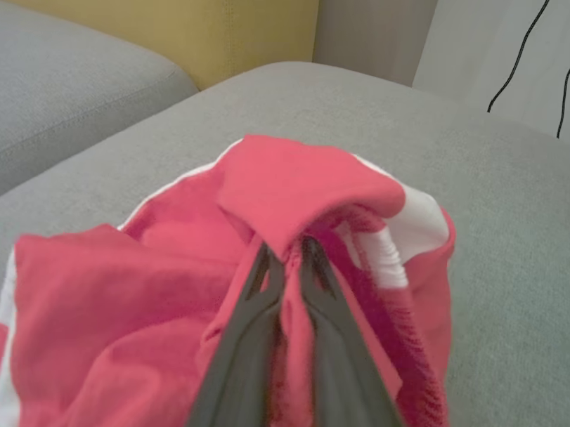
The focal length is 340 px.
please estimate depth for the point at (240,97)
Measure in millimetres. 427
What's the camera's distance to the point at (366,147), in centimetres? 34.8
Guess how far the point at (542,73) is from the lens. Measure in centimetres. 79.2
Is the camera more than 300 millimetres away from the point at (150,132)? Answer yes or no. Yes
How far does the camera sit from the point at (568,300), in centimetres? 23.6
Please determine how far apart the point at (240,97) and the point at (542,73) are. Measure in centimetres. 78.2
